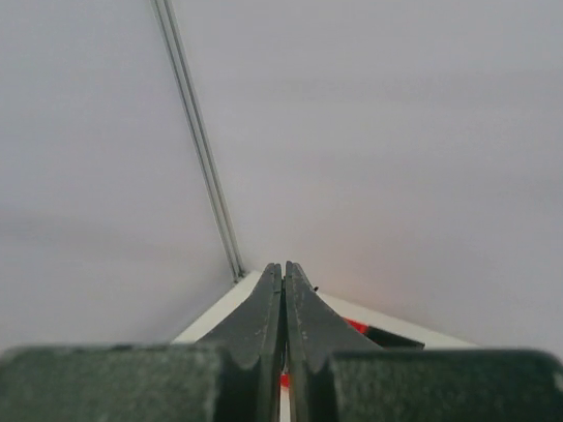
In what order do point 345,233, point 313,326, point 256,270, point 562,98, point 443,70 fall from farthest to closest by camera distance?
point 256,270
point 345,233
point 443,70
point 562,98
point 313,326

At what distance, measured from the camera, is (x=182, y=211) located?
42.36 inches

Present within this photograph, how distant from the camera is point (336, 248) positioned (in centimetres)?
96.2

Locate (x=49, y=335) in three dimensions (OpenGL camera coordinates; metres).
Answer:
(-0.493, -0.265, -0.849)

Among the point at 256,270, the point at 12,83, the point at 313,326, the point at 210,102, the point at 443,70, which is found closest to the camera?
the point at 313,326

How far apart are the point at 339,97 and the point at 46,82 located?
0.55 metres

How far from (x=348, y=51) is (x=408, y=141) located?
19.2 centimetres

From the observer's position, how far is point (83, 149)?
83.7 cm

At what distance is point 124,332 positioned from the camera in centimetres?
99.7

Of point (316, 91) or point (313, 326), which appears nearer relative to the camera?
point (313, 326)

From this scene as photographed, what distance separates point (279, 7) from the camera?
759mm

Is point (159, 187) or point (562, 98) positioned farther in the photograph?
point (159, 187)

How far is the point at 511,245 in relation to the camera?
69.9cm

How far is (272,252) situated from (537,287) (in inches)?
25.03

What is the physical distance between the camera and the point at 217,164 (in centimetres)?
108.2

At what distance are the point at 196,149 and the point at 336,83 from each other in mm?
459

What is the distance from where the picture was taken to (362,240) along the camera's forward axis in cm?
90.1

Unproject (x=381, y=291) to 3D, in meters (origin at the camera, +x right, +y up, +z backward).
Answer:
(0.235, -0.189, -0.941)

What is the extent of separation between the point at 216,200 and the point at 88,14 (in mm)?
529

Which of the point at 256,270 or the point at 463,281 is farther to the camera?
the point at 256,270

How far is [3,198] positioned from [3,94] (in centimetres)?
18.3

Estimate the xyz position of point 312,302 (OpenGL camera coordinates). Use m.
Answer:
(0.008, -0.023, -0.102)

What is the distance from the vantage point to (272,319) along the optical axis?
0.09 meters
